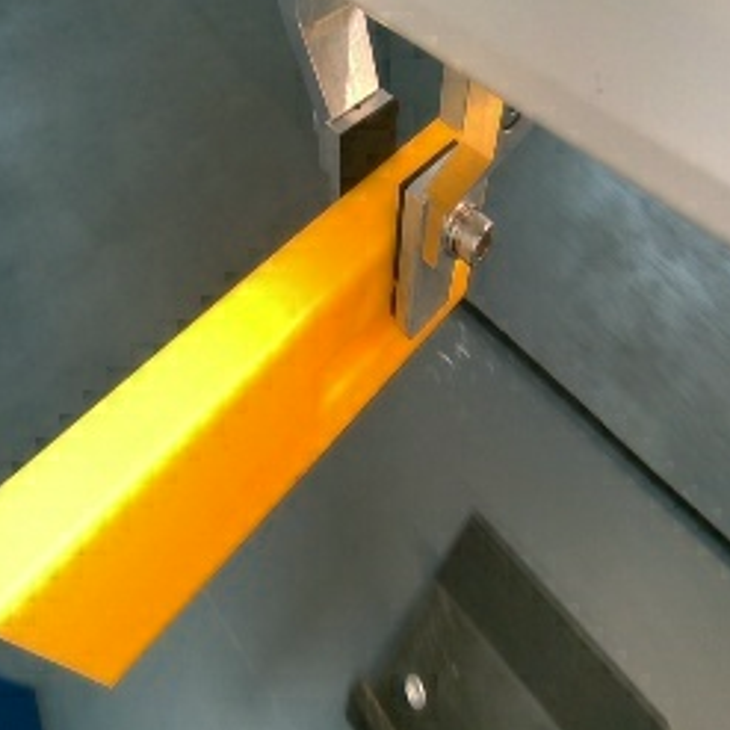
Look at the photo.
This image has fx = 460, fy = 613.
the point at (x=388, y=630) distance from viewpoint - 27 cm
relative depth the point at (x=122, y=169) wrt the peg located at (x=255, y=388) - 18 cm
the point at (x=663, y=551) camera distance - 30 cm
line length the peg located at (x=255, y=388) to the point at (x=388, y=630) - 19 cm
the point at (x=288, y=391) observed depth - 13 cm
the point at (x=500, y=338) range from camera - 37 cm
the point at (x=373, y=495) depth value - 30 cm
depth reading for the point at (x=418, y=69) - 39 cm
